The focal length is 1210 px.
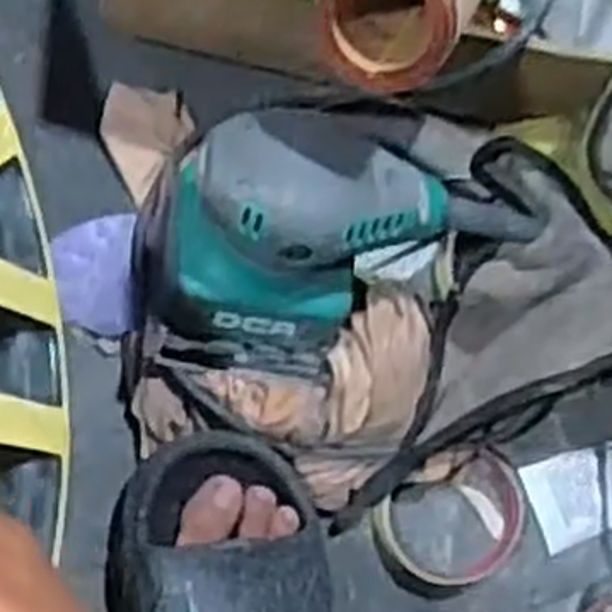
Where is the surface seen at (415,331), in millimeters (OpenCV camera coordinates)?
(57, 14, 667)

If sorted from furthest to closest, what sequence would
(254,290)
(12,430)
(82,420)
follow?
(82,420)
(254,290)
(12,430)

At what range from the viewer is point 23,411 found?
522 mm

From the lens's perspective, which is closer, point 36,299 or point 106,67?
point 36,299

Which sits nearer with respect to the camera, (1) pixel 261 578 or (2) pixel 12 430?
(2) pixel 12 430

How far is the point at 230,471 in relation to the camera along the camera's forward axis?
0.660 metres

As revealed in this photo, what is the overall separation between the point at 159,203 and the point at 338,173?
0.135 m

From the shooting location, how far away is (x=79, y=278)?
67.7 centimetres

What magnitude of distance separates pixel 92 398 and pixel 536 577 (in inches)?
11.31

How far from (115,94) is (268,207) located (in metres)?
0.165

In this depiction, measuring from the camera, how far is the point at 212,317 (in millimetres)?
635

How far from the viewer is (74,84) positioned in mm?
695

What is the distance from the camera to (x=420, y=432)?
26.56 inches

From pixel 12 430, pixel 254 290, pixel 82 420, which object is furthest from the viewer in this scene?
pixel 82 420

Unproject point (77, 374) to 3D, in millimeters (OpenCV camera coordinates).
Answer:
(-130, 39, 684)

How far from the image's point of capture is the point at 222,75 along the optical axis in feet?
2.281

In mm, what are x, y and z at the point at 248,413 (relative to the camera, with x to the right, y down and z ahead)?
(-31, 58, 652)

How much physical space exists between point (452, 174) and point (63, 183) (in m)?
0.225

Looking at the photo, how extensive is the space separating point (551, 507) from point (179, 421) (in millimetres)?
237

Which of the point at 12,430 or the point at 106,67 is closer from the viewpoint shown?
the point at 12,430

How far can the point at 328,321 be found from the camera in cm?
63.8

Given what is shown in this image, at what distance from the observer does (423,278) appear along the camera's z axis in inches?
28.54

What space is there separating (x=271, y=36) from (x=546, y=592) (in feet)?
1.213
